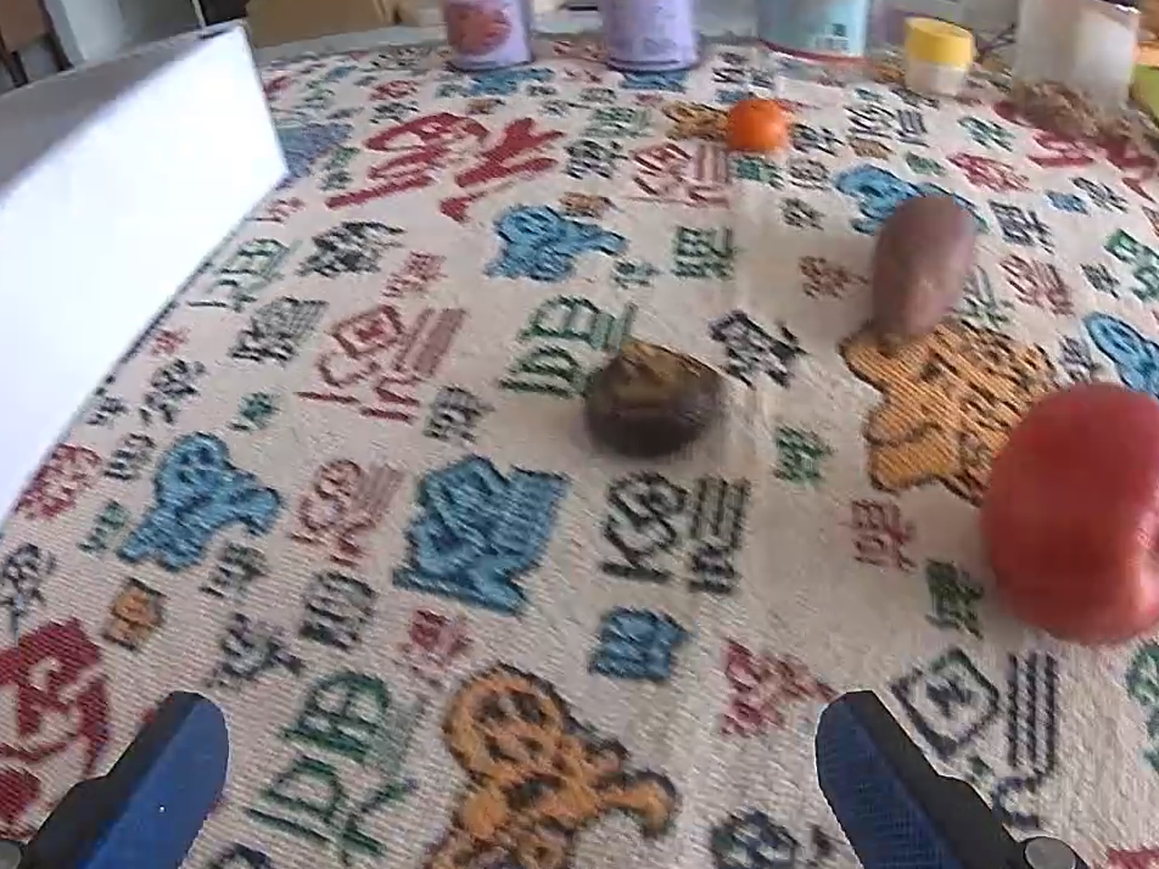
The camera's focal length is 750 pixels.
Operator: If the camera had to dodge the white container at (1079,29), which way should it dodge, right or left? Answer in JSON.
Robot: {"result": "left"}
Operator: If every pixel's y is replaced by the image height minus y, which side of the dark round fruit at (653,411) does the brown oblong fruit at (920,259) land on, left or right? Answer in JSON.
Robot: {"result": "right"}
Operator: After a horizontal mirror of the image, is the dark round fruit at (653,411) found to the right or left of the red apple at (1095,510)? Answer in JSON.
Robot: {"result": "right"}
